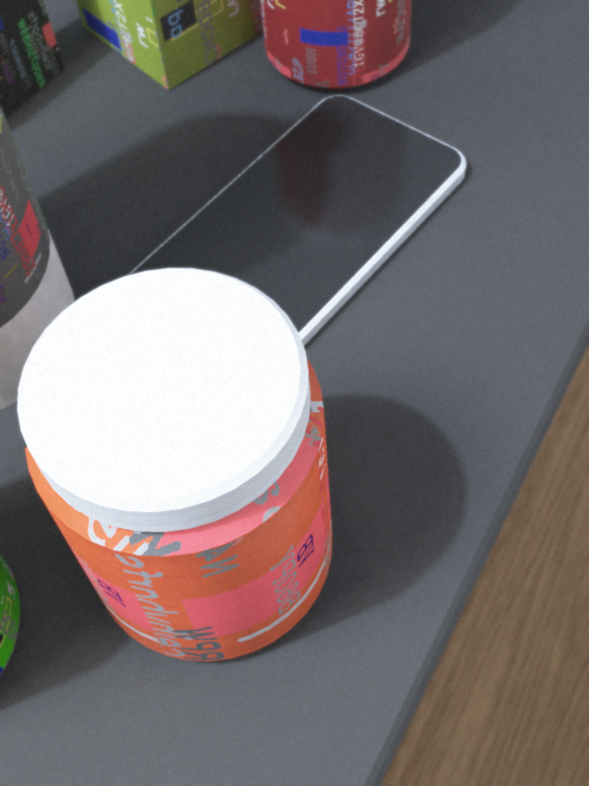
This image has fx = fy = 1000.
Input: What is the distance between the camera and the surface at (x=402, y=158)? Use mm. Roughly is fine. Answer in JSON.
Output: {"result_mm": 426}
Input: Depth reading at the surface at (x=59, y=240)? Use mm. Roughly is fine. Answer in JSON.
Output: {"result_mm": 423}
Input: depth from camera for the phone at pixel (x=318, y=209)
Use mm. Roughly is fine. Answer in JSON.
Output: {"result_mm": 413}
